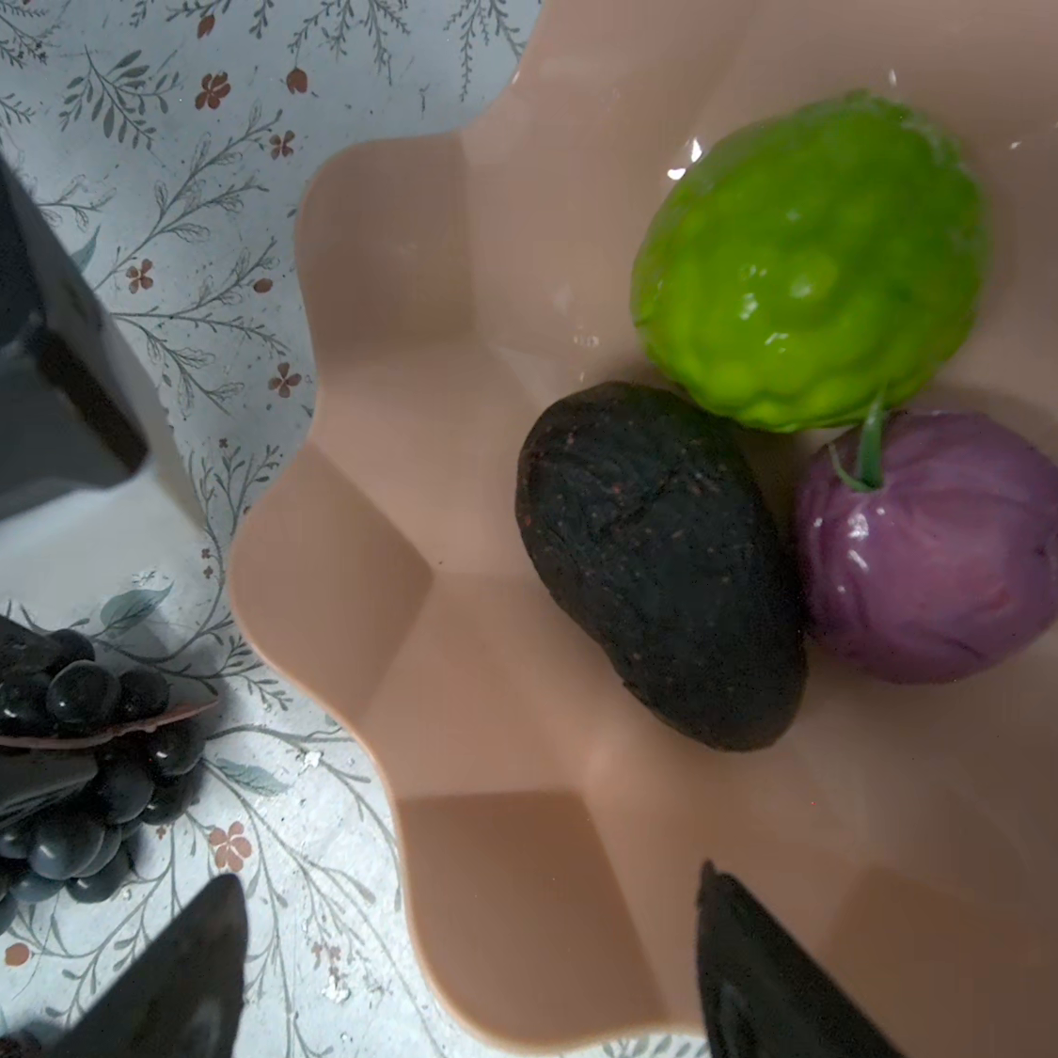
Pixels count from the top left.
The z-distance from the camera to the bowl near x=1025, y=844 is 0.134 m.
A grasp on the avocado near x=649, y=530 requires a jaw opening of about 0.050 m.
